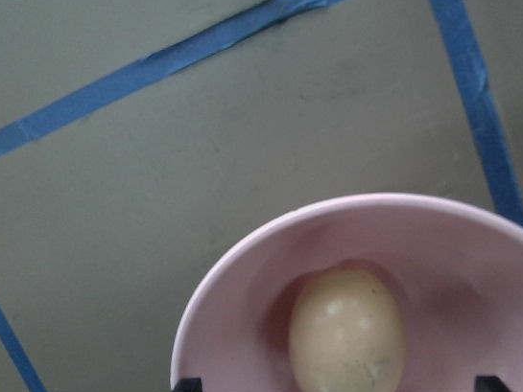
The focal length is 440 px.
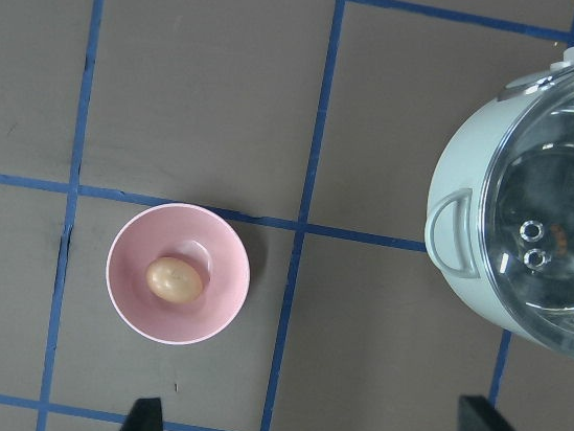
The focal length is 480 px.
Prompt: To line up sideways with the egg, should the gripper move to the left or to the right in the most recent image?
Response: left

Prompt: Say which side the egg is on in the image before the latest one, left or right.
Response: right

